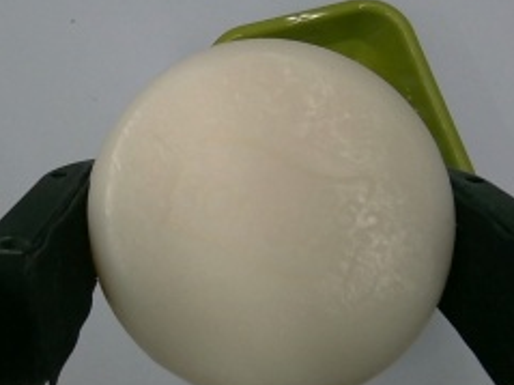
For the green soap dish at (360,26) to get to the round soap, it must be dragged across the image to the left.
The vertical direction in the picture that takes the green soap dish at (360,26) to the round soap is down.
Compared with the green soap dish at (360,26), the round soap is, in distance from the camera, closer.
